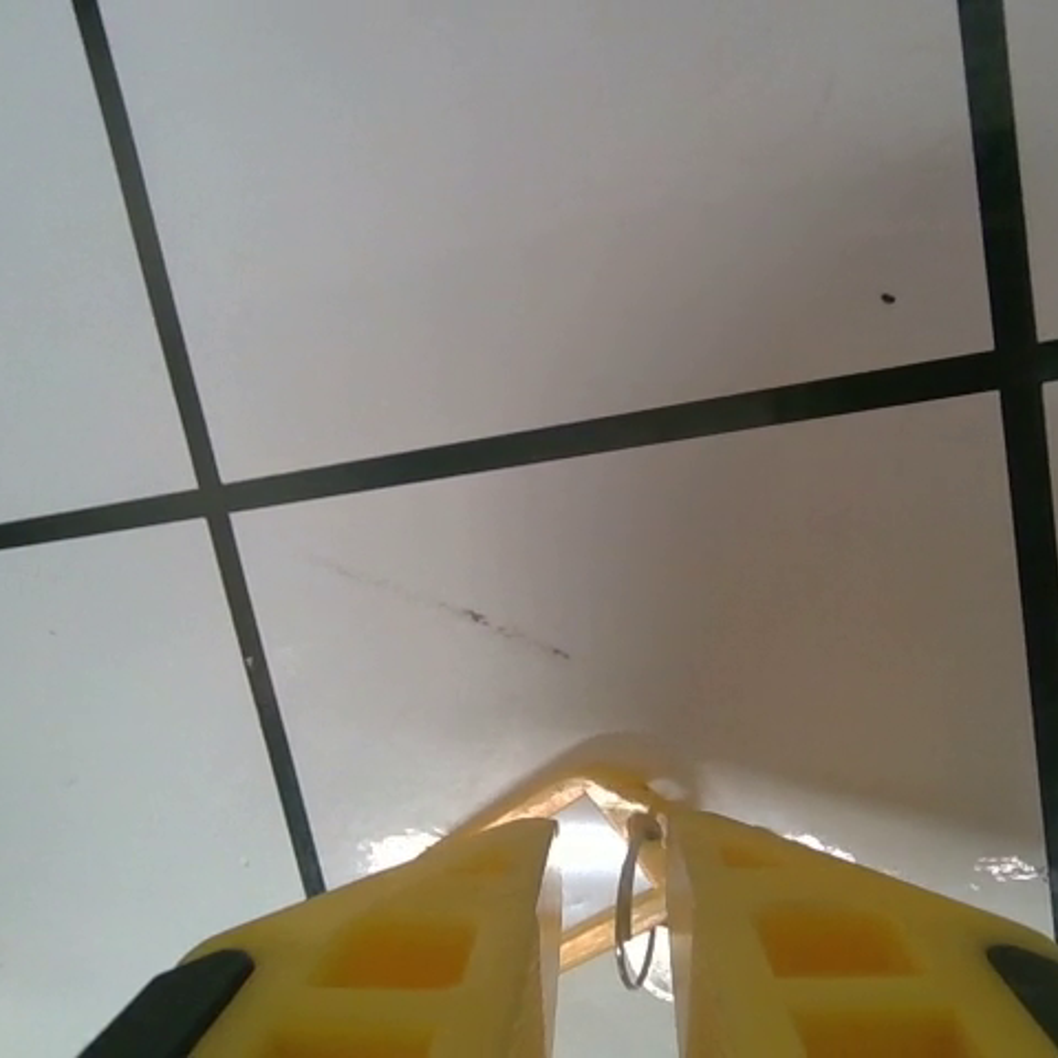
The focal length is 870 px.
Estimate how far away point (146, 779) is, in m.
0.13
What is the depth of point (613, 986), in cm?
11.6
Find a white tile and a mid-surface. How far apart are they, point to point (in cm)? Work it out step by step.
White tile: pixel (455, 219), depth: about 10.0 cm
Mid-surface: pixel (342, 468), depth: about 11.1 cm
Offset in the image plane: about 3.2 cm
Depth offset = 11.1 - 10.0 = 1.1 cm
Total distance = sqrt(offset in the image plane^2 + depth offset^2) = sqrt(3.2^2 + 1.1^2) = 3.4 cm
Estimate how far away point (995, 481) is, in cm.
8.9
